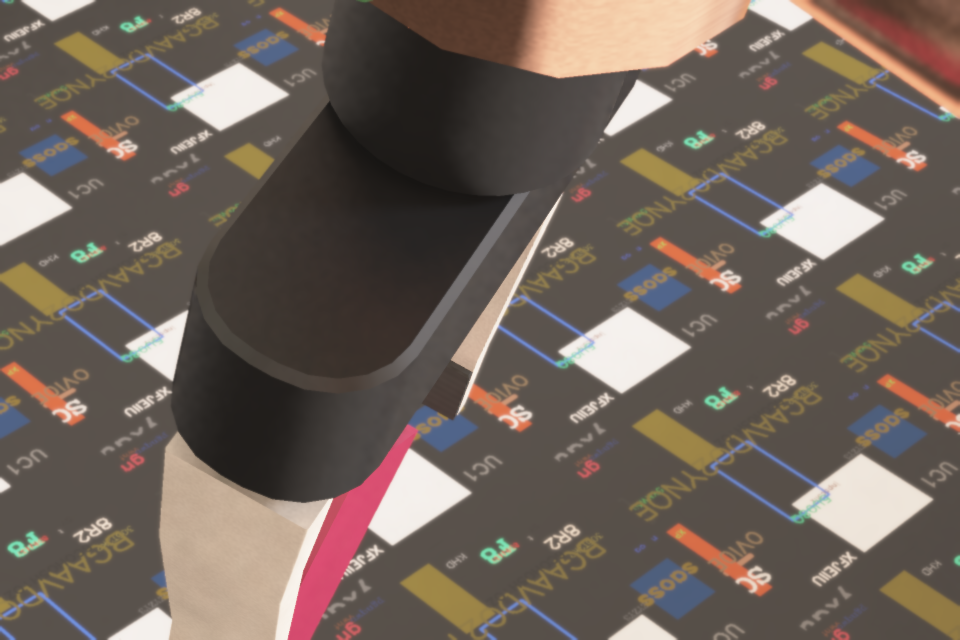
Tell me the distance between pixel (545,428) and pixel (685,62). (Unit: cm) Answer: approx 58 cm
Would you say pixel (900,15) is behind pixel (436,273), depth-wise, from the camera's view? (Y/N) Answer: N
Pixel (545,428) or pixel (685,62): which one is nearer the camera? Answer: Closer: pixel (545,428)
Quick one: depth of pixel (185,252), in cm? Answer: The depth is 242 cm.
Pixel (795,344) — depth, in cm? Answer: That's 232 cm.
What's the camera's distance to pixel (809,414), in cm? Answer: Close to 225 cm.
